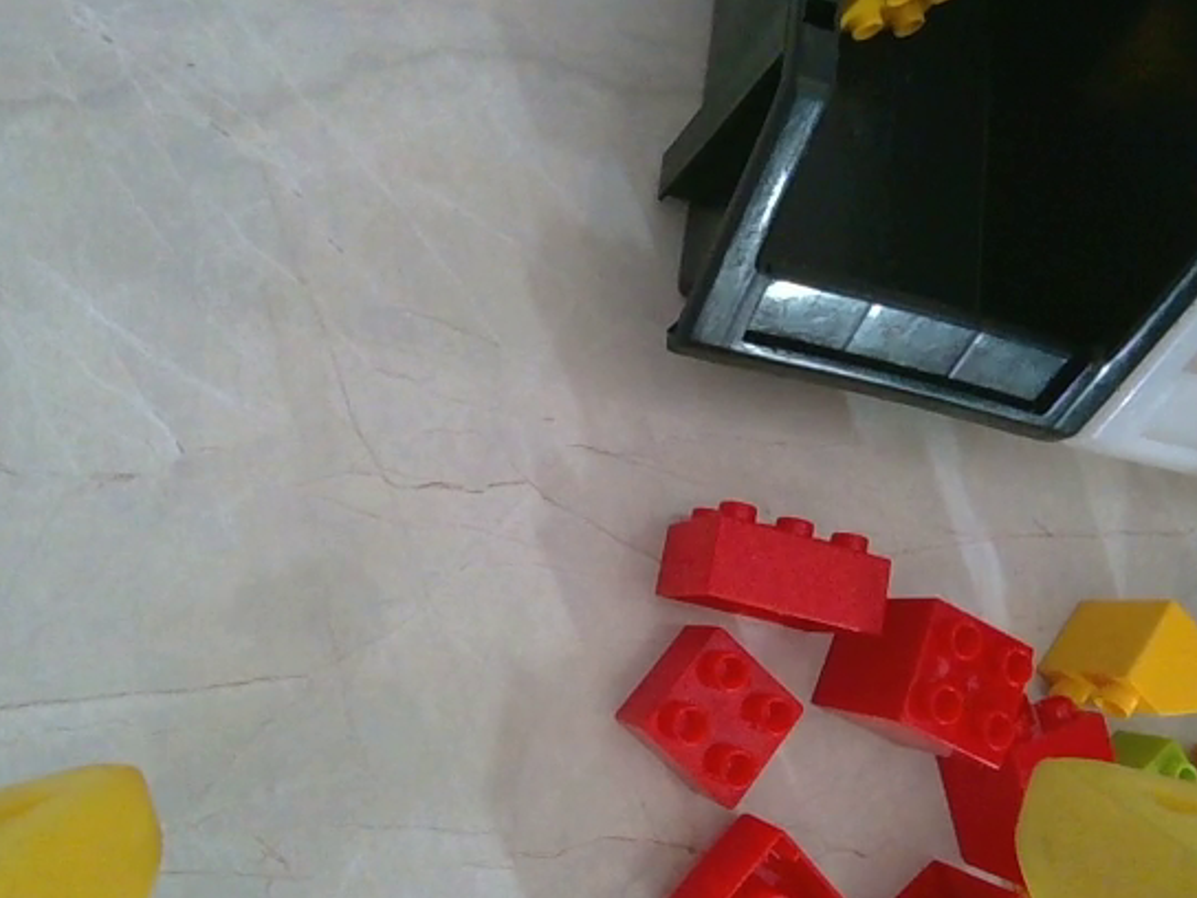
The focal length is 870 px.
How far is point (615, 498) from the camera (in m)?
0.228
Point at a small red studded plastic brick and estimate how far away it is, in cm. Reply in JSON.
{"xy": [711, 712], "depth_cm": 20.8}
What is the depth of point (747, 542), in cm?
20.3
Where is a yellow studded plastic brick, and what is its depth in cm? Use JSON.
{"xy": [1127, 656], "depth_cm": 23.5}
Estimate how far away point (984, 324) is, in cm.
21.6
